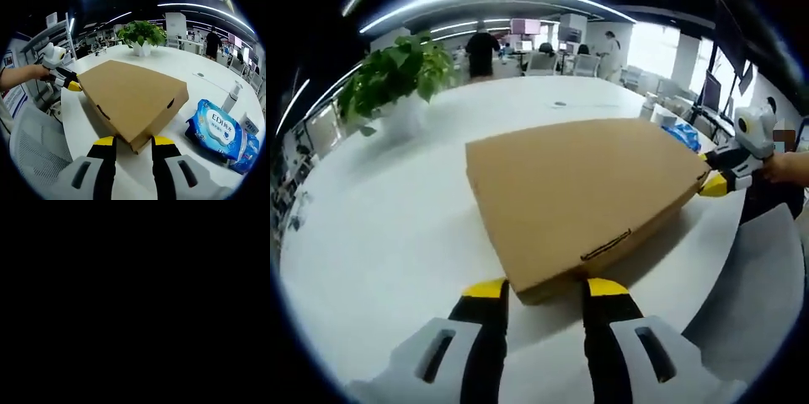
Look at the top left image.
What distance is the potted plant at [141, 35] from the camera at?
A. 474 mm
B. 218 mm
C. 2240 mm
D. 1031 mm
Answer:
A
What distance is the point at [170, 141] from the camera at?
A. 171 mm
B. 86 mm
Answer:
B
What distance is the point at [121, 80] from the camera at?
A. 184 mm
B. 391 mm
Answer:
A
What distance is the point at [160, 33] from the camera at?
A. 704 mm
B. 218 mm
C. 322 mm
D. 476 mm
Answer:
D
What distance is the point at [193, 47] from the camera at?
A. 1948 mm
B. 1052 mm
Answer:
A
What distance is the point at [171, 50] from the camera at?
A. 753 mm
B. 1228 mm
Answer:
A
